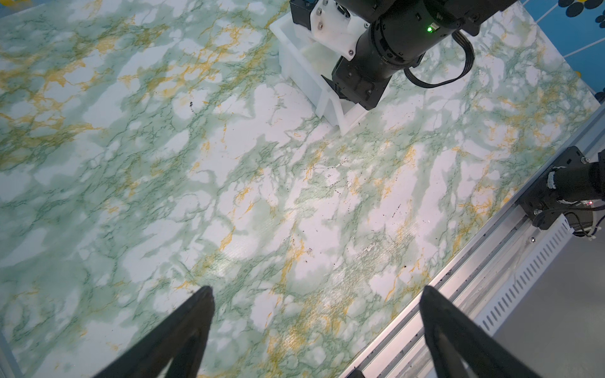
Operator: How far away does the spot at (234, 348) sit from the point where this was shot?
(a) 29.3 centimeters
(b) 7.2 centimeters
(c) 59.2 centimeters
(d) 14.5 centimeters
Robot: a
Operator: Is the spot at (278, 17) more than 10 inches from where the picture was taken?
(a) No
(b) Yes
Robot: b
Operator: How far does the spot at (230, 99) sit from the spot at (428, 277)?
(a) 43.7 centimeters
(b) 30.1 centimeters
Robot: a
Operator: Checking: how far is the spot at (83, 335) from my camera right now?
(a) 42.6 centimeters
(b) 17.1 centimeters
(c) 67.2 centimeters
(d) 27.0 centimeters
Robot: d
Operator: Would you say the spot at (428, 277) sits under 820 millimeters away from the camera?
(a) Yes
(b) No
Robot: a
